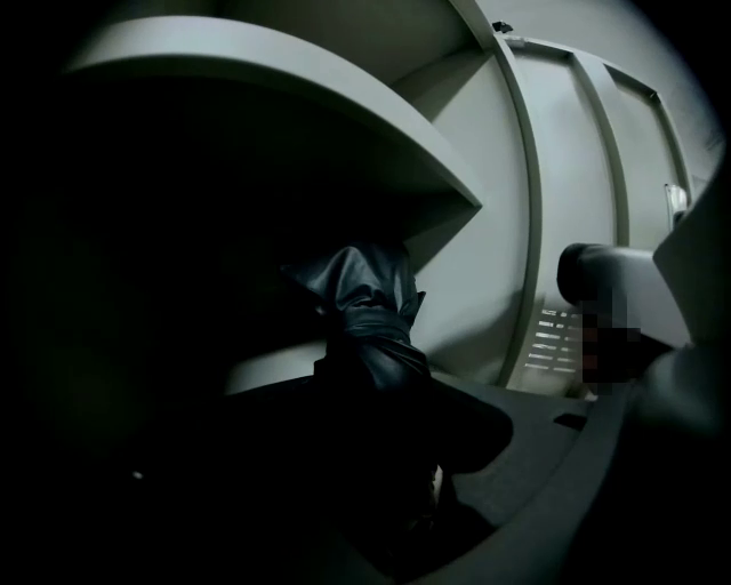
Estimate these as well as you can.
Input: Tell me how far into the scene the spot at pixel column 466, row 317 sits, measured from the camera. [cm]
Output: Roughly 17.4 centimetres.
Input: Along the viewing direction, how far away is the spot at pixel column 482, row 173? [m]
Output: Maybe 0.136 metres.
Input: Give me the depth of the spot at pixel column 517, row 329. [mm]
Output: Roughly 127 millimetres from the viewpoint.
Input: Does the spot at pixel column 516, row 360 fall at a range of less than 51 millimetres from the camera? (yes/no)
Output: No
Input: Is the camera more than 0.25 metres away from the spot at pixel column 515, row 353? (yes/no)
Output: No
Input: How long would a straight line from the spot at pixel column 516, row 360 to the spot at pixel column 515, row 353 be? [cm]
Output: Straight line: 0.7 centimetres.
